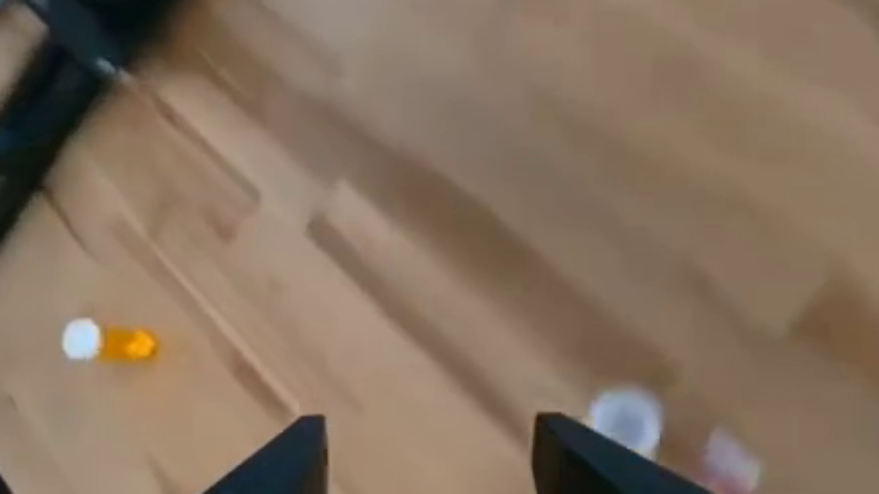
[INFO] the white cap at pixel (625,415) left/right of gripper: right
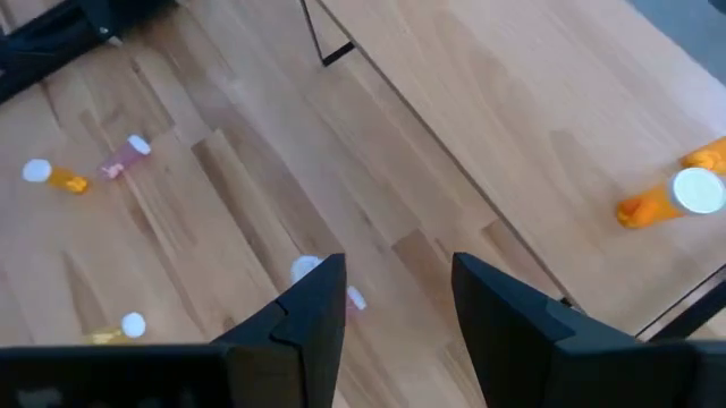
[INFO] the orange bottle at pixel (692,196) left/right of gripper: right
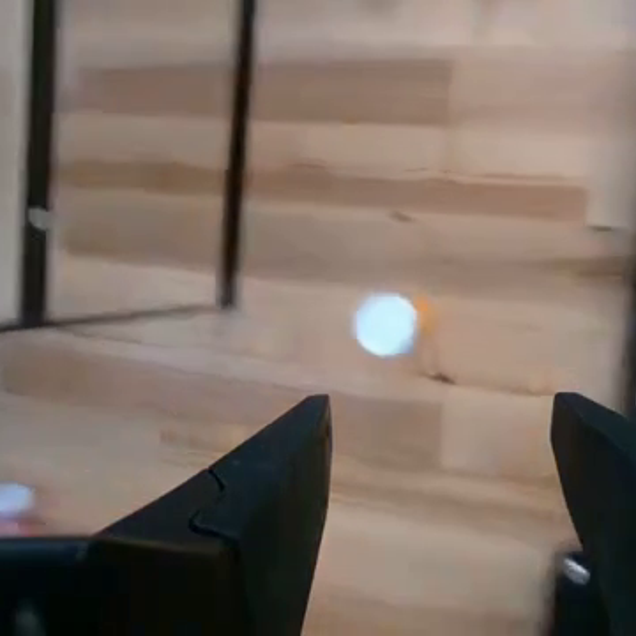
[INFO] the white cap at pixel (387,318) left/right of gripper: left
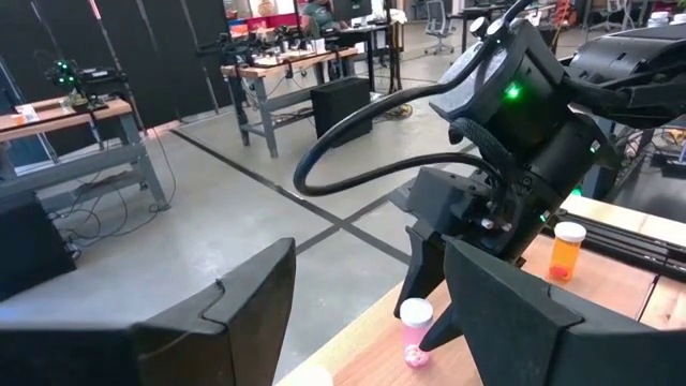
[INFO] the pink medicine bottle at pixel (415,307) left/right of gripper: right
